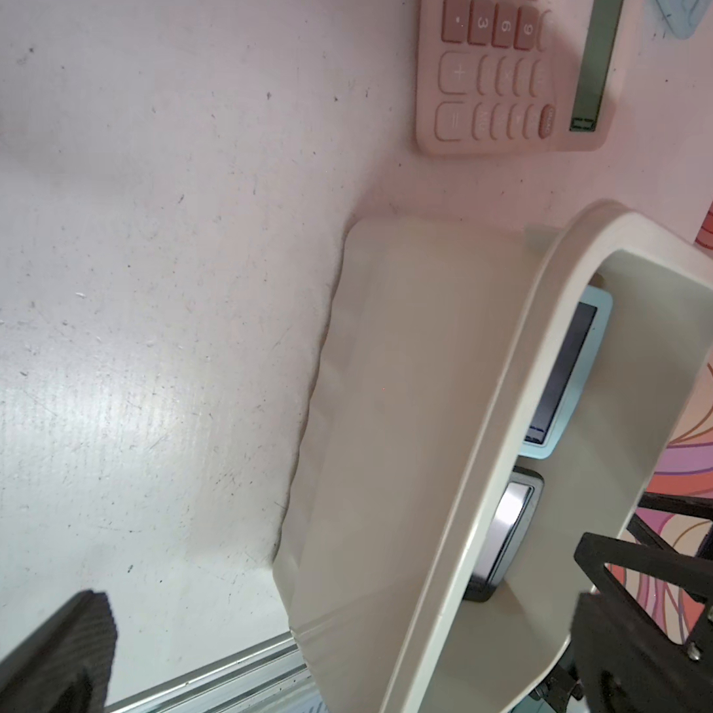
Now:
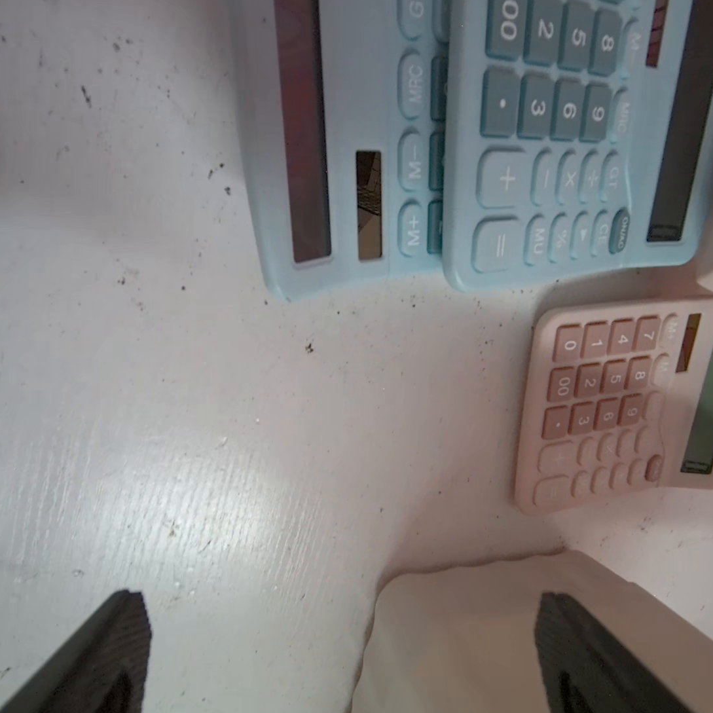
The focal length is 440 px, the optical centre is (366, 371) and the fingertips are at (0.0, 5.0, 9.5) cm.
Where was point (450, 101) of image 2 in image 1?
out of view
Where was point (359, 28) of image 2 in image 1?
out of view
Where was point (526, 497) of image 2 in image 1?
[428, 125]
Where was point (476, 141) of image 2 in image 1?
out of view
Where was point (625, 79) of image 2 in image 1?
out of view
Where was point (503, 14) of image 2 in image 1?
out of view
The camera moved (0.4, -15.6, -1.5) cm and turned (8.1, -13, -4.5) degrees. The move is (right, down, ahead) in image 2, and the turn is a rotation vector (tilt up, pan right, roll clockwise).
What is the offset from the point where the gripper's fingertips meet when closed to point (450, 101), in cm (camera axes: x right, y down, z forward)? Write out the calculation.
Match in image 1: out of view, so can't triangulate
Depth ≈ 14.3 cm
Right of the camera ≈ 2.7 cm
Down from the camera ≈ -8.2 cm
Offset = (right, down, depth) - fingertips = (2.7, -8.2, 14.3) - (0.0, 5.0, 9.5) = (2.7, -13.2, 4.8) cm
Is that point where the fingertips would close? no
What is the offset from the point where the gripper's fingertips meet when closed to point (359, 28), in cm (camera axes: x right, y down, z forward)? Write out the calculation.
Match in image 1: out of view, so can't triangulate
Depth ≈ 12.5 cm
Right of the camera ≈ -0.2 cm
Down from the camera ≈ -9.1 cm
Offset = (right, down, depth) - fingertips = (-0.2, -9.1, 12.5) - (0.0, 5.0, 9.5) = (-0.2, -14.1, 3.0) cm
Is that point where the fingertips would close? no
